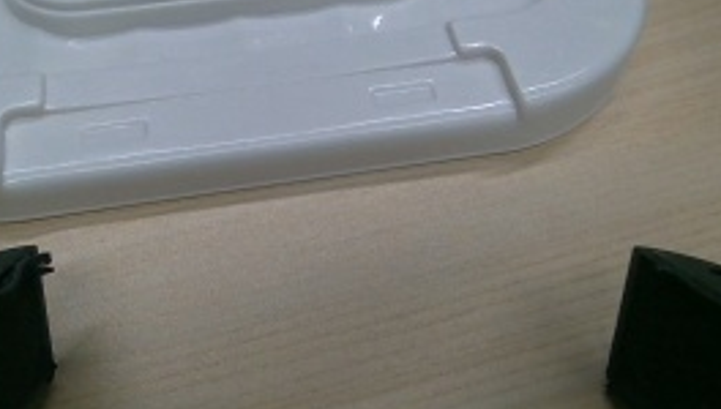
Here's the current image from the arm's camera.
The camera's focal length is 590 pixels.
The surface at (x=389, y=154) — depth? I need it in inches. 4.6
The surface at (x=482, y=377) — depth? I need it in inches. 4.0
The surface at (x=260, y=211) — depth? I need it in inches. 4.4
